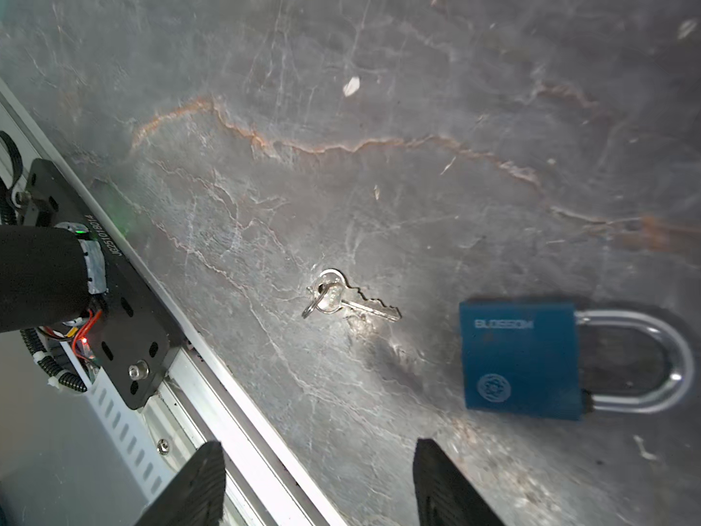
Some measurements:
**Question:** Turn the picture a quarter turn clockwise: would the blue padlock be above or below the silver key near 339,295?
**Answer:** below

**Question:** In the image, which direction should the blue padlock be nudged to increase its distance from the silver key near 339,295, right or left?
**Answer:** right

